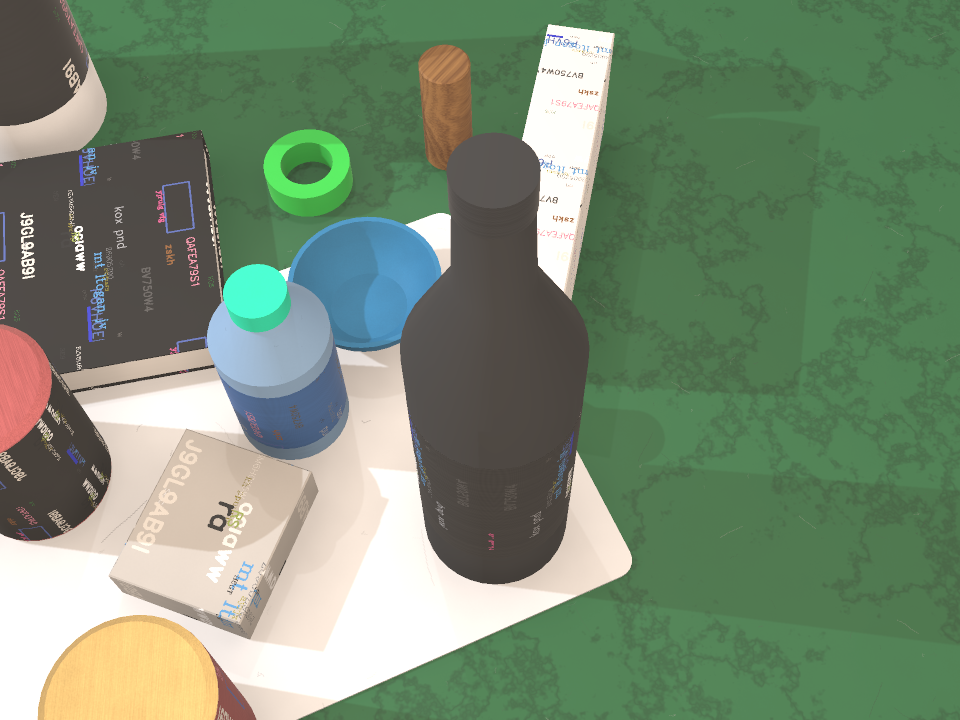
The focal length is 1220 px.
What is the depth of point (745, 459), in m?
0.666
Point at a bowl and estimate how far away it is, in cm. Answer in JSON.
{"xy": [366, 278], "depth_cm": 71.9}
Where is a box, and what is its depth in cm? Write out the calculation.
Pixel: (216, 533)
Opposite edges: (177, 611), (251, 451)
Span in the image = √((251 − 177)² + (611 − 451)²) = 176 px
True span ≈ 8.9 cm
Distance = focal length × true span / span in the image = 1220 × 8.9 / 176 = 61.7 cm
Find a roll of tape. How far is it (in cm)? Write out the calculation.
Pixel: (298, 154)
Opposite edges: (300, 130), (316, 215)
Span in the image = √((316 − 300)² + (215 − 130)²) = 86 px
True span ≈ 5.6 cm
Distance = focal length × true span / span in the image = 1220 × 5.6 / 86 = 79.4 cm
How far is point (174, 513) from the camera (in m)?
0.623
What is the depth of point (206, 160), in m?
0.766
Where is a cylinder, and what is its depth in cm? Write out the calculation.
Pixel: (445, 101)
Opposite edges: (422, 109), (471, 104)
Span in the image = √((471 − 422)² + (109 − 104)²) = 49 px
True span ≈ 2.9 cm
Distance = focal length × true span / span in the image = 1220 × 2.9 / 49 = 72.2 cm
